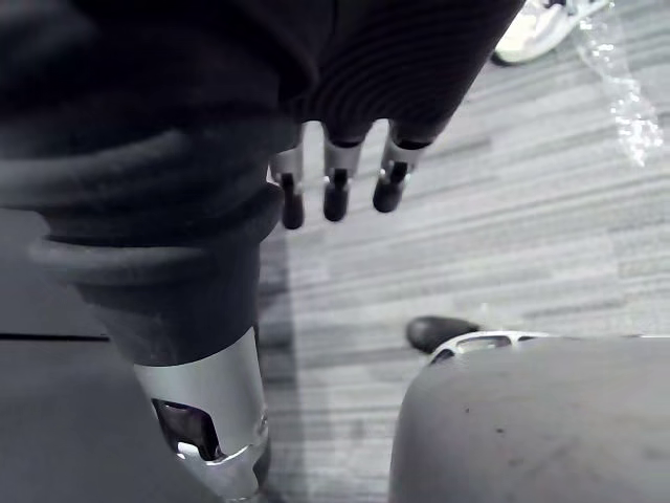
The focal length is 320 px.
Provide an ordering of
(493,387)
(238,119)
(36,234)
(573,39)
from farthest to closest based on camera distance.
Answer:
1. (573,39)
2. (36,234)
3. (493,387)
4. (238,119)

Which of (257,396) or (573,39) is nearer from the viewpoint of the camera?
(257,396)

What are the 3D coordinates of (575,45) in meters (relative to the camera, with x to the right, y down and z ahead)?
(0.440, -0.384, 0.552)

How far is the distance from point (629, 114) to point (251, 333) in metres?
0.72

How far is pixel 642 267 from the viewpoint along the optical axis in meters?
0.47

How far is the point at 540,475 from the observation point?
0.09 metres

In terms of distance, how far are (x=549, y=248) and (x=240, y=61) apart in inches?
23.55

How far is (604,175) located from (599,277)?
16.6 centimetres

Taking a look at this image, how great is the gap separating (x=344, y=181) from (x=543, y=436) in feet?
0.41

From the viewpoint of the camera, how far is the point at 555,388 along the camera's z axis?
0.12 meters

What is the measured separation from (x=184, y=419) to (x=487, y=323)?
1.789 feet

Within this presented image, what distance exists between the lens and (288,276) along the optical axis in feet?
2.19

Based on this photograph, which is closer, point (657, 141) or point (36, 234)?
point (36, 234)

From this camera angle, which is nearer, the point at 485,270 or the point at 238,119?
the point at 238,119

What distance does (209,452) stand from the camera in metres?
0.08

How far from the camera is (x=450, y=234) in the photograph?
565 mm

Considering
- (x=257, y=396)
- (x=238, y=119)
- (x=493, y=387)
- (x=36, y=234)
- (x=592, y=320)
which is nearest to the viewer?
(x=238, y=119)

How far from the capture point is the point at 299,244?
668 millimetres

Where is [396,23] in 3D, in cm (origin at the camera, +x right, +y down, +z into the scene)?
(1.3, -4.4, 5.8)

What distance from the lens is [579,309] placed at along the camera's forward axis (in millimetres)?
485

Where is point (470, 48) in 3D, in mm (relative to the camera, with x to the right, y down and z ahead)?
(30, -45, 66)

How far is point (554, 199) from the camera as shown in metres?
0.52

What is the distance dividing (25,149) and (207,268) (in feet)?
0.10
